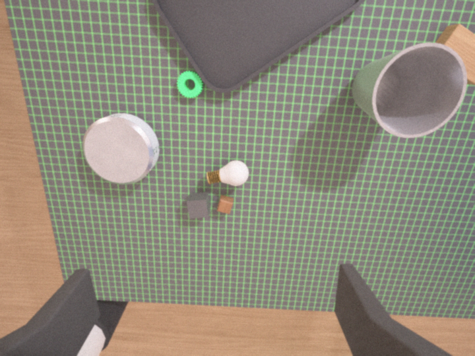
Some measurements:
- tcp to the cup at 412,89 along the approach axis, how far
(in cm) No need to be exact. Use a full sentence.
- The fingertips would draw even with the cup at 412,89 after a forward move of 25 cm.
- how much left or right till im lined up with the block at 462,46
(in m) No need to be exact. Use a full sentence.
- With respect to the gripper tips, the lateral displacement of the block at 462,46 is 0.25 m right.
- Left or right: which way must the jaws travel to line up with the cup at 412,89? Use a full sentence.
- To reach the cup at 412,89, the hand has to go right.
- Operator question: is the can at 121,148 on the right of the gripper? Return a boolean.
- false
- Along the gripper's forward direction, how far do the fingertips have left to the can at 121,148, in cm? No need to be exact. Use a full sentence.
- The axial distance from the jaws to the can at 121,148 is 24 cm.
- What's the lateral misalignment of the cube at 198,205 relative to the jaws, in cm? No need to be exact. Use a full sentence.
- I need to move sideways to line up with the cube at 198,205, and the move is 4 cm left.
